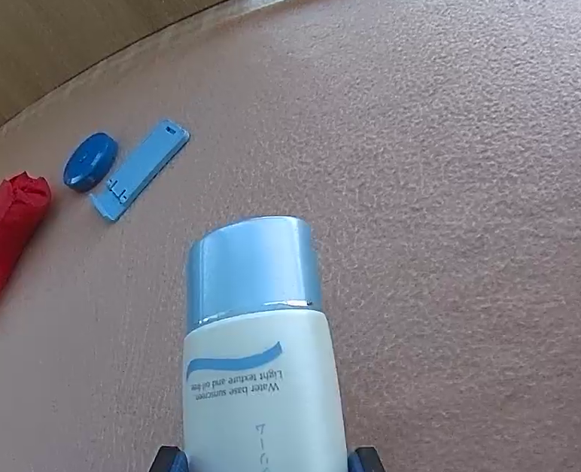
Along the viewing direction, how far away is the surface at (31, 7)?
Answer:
40.3 centimeters.
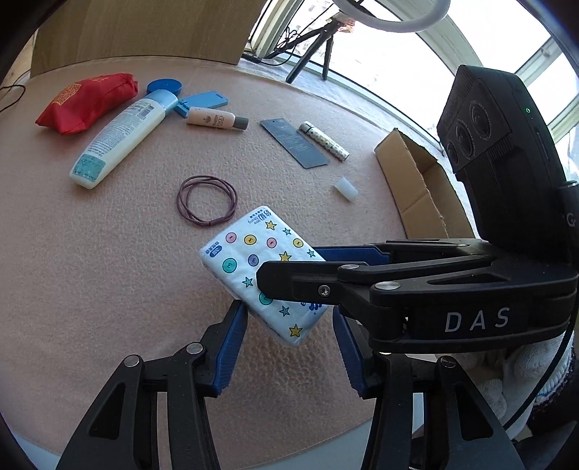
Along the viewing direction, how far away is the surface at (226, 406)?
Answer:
11.8 centimeters.
